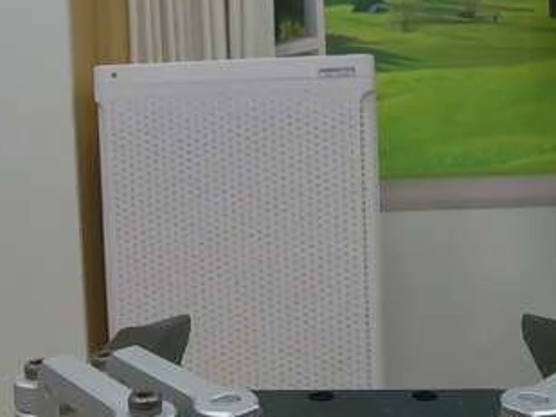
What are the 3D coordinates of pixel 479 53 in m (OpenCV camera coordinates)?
(0.529, -0.408, 1.809)

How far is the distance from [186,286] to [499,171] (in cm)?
89.5

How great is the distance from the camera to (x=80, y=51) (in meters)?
1.51

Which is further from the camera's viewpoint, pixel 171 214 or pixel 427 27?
pixel 427 27

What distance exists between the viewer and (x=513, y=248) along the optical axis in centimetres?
186.0

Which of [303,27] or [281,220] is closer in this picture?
[281,220]

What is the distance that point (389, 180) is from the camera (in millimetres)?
1891

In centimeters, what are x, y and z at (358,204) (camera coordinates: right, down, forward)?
(16.0, -0.9, 138.4)

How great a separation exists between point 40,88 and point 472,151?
1.07m

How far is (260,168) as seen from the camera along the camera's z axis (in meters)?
1.41

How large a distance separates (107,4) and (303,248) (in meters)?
0.76

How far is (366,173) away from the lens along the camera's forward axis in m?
1.38

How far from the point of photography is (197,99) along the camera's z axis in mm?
1409

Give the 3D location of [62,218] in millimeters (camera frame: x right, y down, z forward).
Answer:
(-448, 20, 1508)

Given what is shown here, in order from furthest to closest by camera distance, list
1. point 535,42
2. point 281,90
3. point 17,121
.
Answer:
point 535,42, point 17,121, point 281,90

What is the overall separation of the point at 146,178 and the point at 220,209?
16.3 centimetres

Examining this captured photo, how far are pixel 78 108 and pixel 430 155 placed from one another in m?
0.91

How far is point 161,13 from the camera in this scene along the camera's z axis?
5.822 ft

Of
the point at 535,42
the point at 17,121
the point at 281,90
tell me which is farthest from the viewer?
the point at 535,42

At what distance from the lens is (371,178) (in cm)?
138.6

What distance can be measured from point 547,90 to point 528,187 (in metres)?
0.26

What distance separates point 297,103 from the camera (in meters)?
1.38

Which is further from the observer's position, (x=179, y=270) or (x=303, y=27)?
(x=303, y=27)
